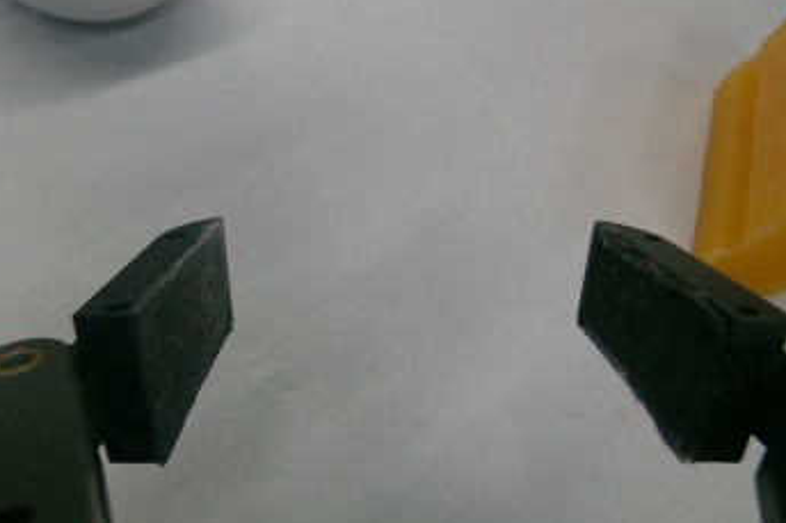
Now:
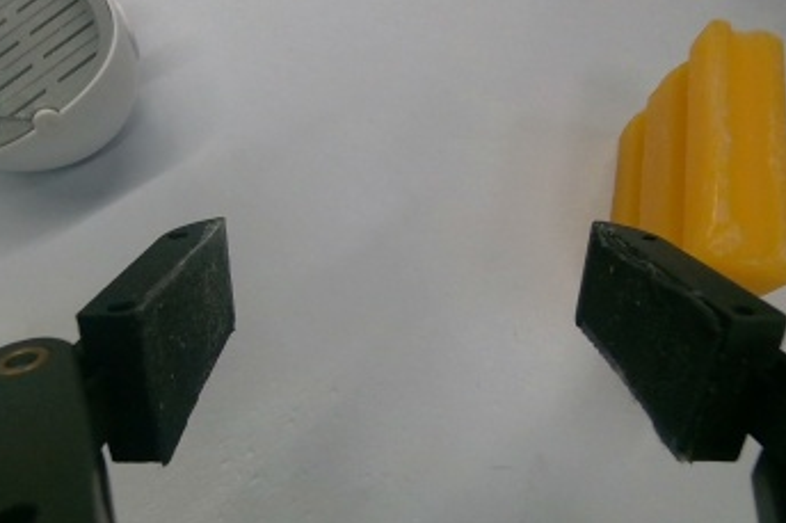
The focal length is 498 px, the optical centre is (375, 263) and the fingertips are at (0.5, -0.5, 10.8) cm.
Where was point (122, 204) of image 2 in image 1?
[163, 77]
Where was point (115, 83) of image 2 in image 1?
out of view
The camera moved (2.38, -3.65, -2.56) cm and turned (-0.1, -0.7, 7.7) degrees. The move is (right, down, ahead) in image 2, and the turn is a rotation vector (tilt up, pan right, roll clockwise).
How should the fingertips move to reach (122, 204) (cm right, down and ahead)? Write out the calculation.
Match in image 1: (163, 77)
Lens distortion: small
Corrected for the turn = (163, 77) rotated by (0.1, 0.7, -7.7) degrees = (147, 107)
Disparity in y = 107 - 204 = -97 px
Pixels from centre = 107 - 263 = -156 px
Depth = (focal length * move down - pixels from centre * move ahead) / disparity = (498 * (-3.65) - (-156) * (-2.56)) / (-97) = (-1817.7 - 399.36) / (-97) = -2217.06 / (-97) = 22.9 cm
Right of the camera = (x - centre x) * depth / focal length = (122 - 375) * 22.9 / 498 = -11.6 cm
Down from the camera = (y - centre y) * depth / focal length = (204 - 263) * 22.9 / 498 = -2.7 cm
Offset = (right, down, depth) - fingertips = (-11.6, -2.7, 22.9) - (0.5, -0.5, 10.8) = (-12.1, -2.2, 12.1) cm
Would closing now pinch that exact spot? no
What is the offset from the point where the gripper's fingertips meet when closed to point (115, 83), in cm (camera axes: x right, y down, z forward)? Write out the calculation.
Match in image 1: out of view, so can't triangulate
Depth by eye: about 19.3 cm
Right of the camera = (x - centre x) * depth / focal length = (115 - 375) * 19.3 / 498 = -10.1 cm
Down from the camera = (y - centre y) * depth / focal length = (83 - 263) * 19.3 / 498 = -7.0 cm
Offset = (right, down, depth) - fingertips = (-10.1, -7.0, 19.3) - (0.5, -0.5, 10.8) = (-10.6, -6.5, 8.5) cm
Would closing now pinch that exact spot? no
